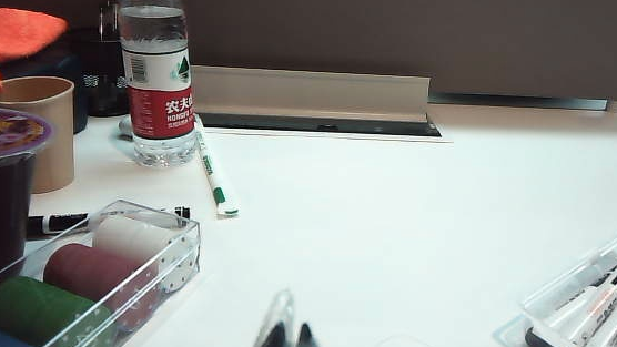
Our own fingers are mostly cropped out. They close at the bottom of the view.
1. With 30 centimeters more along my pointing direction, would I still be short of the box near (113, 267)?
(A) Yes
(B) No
B
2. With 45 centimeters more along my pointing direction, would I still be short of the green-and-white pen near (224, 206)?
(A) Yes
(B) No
B
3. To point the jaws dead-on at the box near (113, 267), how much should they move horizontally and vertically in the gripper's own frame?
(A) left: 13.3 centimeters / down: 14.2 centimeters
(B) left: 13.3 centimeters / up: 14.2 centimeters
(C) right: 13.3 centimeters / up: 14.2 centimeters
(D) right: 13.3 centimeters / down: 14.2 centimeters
A
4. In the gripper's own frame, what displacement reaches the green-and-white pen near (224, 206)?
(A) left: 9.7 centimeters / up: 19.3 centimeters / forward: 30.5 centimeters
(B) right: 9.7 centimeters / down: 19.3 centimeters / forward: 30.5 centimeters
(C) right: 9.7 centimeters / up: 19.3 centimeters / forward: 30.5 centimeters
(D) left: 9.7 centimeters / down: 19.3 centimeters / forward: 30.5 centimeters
D
